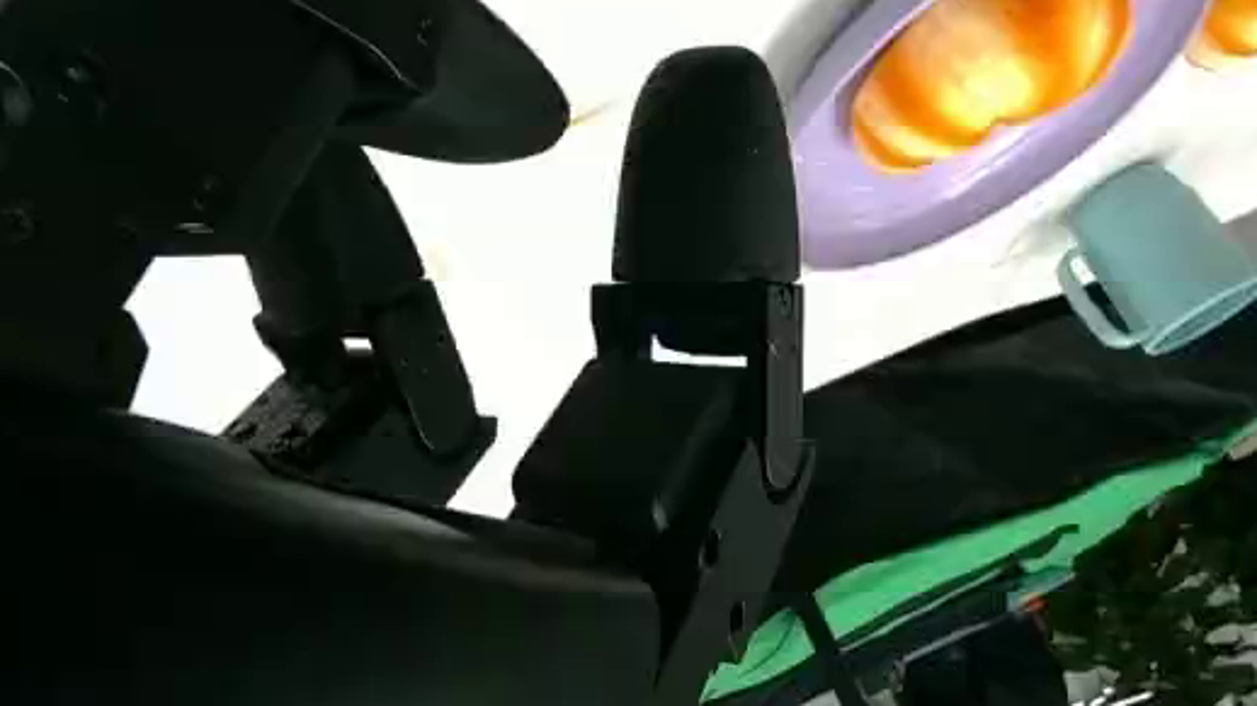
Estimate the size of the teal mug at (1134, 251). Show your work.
True size ≈ 10.8 cm
Endpoints: (1086, 195), (1205, 334)
Apparent size = √((1205 - 1086)² + (334 - 195)²) = 183 px
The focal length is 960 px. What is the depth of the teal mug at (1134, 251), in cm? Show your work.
Distance = focal length × true size / apparent size = 960 × 10.8 / 183 = 56.7 cm
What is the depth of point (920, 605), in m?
1.213
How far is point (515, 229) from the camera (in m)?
0.345
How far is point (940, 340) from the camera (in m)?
1.068
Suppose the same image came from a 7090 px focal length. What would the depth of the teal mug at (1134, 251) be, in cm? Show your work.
Distance = focal length × true size / apparent size = 7090 × 10.8 / 183 = 418.4 cm
